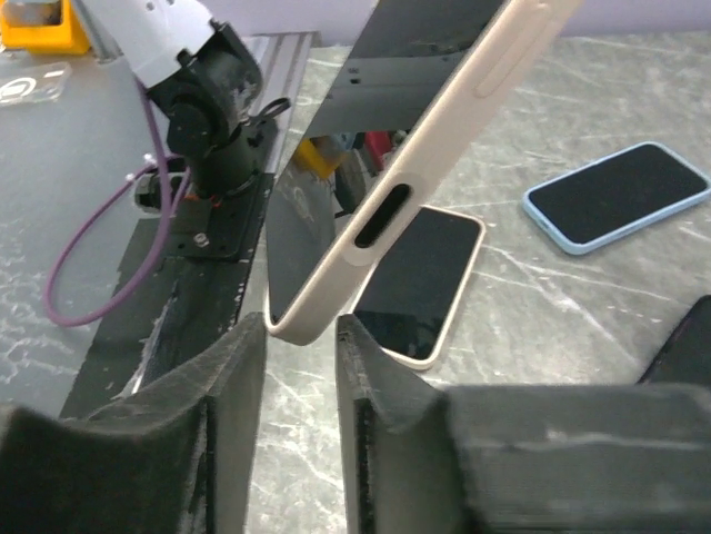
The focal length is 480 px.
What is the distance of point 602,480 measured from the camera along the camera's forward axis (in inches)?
1.25

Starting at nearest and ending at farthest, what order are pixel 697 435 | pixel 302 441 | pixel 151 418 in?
pixel 697 435, pixel 151 418, pixel 302 441

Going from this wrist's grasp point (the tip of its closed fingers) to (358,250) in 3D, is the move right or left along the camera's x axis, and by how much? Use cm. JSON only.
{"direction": "right", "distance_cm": 1.7}

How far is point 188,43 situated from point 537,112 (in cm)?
36.5

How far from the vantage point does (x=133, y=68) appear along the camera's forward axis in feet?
1.180

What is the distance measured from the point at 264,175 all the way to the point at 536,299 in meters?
0.285

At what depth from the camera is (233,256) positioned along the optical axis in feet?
1.405

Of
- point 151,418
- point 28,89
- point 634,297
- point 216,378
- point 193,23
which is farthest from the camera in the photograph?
point 28,89

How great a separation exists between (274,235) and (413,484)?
0.383 ft

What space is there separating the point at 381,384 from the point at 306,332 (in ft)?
0.152

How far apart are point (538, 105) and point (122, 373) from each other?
49.1cm

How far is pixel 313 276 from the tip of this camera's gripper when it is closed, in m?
0.031

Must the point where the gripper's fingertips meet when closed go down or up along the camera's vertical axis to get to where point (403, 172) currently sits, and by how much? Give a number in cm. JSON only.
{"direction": "up", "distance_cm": 3.8}

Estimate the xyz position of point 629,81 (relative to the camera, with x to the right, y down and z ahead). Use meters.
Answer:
(0.300, -0.203, 0.549)

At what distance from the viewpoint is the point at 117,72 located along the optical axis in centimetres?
64.2

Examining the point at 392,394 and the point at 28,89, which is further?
the point at 28,89

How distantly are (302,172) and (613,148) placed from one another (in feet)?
1.437

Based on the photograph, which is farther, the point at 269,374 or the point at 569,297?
the point at 569,297

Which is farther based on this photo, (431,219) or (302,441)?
(431,219)

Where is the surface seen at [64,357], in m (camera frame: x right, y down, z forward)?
(-0.241, 0.075, 0.381)

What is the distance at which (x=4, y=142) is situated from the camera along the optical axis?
570 millimetres

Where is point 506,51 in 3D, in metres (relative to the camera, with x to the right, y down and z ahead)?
(0.027, -0.039, 0.089)

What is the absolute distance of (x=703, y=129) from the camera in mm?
495

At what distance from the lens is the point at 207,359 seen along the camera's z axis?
10.2 centimetres

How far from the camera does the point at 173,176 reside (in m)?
0.485

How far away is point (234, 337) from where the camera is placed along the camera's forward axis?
4.70 inches

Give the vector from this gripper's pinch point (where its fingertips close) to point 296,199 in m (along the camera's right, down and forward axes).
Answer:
(-0.002, -0.039, 0.001)
